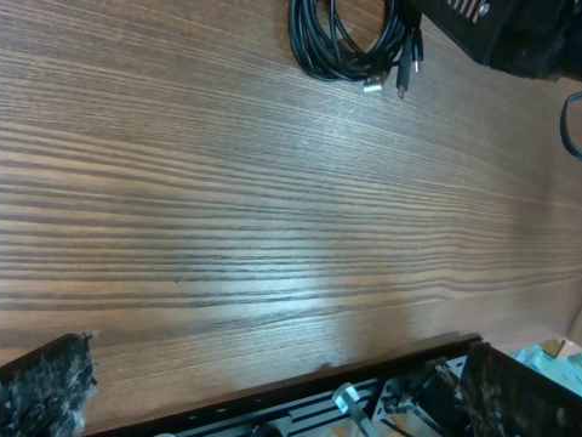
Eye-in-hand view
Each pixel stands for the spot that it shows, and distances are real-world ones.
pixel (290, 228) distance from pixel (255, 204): 4.2 centimeters
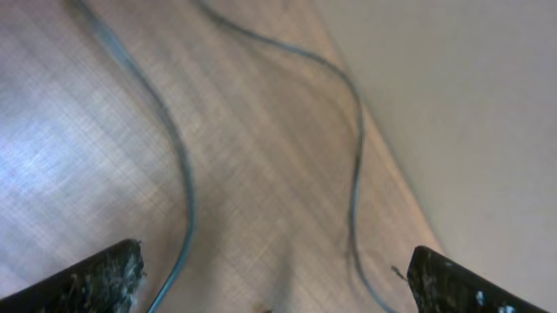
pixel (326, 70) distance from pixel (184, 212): 17.5 centimeters
